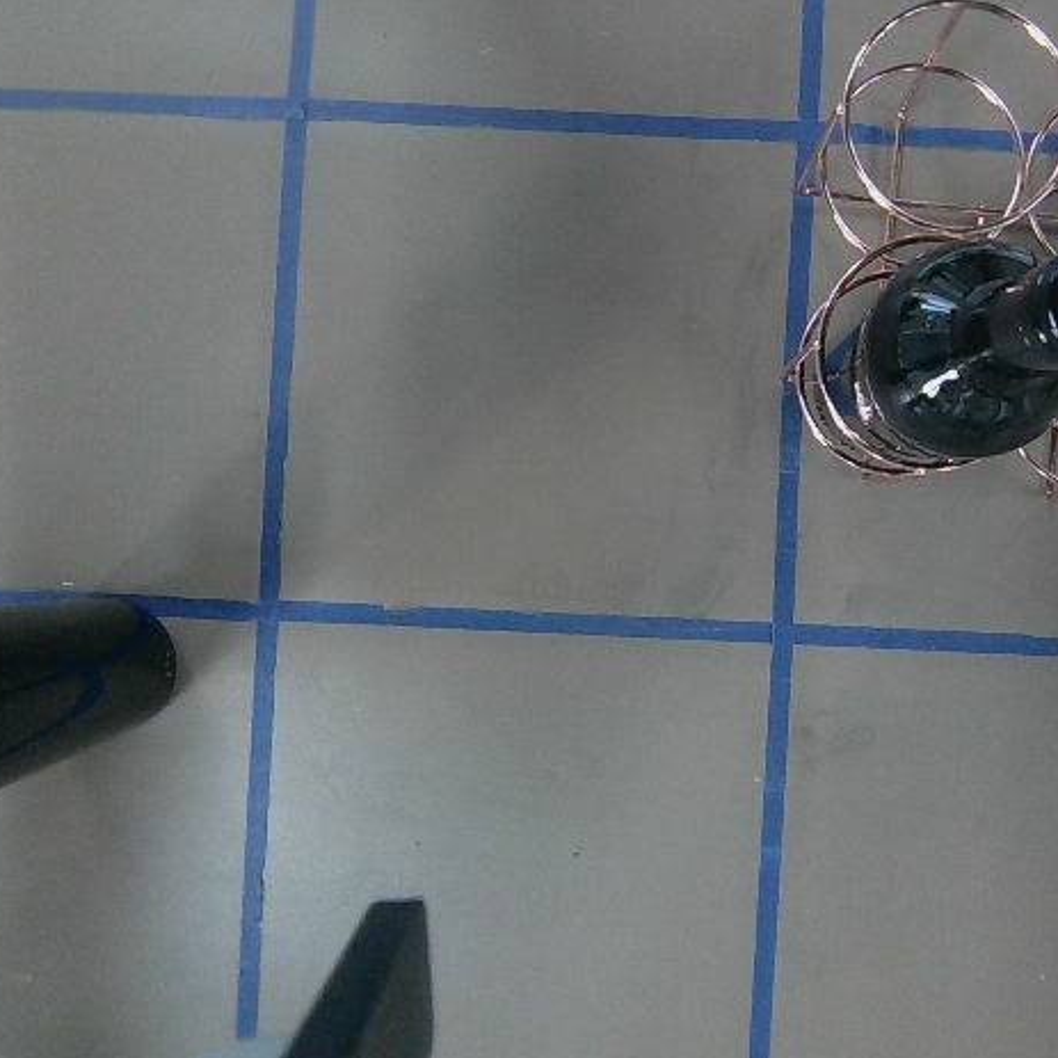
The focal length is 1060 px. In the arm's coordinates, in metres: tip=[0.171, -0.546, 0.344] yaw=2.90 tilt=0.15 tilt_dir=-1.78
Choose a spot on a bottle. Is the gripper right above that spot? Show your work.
Bottle: at (976, 343)
Where the gripper would land: (698, 687)
Gap right in the picture ≈ 0.078 m
Gap up in the picture ≈ 0.118 m
Picture right, in the arm's axes = (cos(yaw), sin(yaw)) = (cos(2.90), sin(2.90)) = (-0.971, 0.239)
Picture up, in the arm's axes = (-sin(yaw), cos(yaw)) = (-0.239, -0.971)
Move = gap right * picture right + gap up * picture up = 0.078 * (-0.971, 0.239) + 0.118 * (-0.239, -0.971) = (-0.104, -0.096) m
New position = tip + move = (0.171, -0.546) + (-0.104, -0.096) = (0.067, -0.642) m
Distance to move = sqrt((-0.104)^2 + (-0.096)^2) = 0.142 m
Lined up (within 0.02 m)? 0.142 >= 0.02, so no
